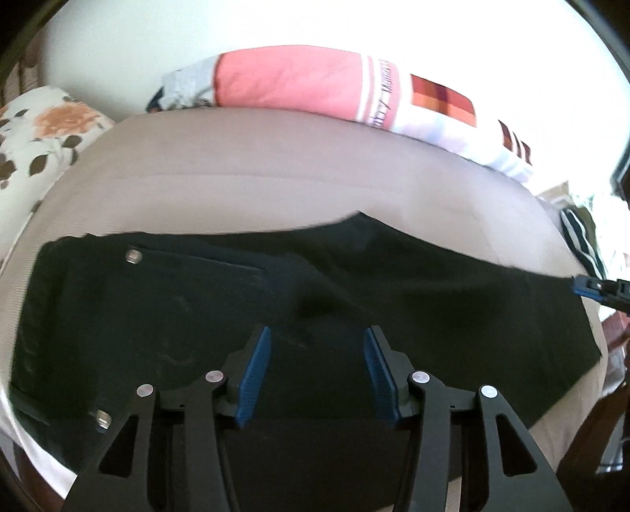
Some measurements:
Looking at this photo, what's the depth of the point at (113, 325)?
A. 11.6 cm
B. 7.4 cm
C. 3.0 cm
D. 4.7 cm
A

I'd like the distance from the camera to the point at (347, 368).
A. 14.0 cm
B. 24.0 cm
A

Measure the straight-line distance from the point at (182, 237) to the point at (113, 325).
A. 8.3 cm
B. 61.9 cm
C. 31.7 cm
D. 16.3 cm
A

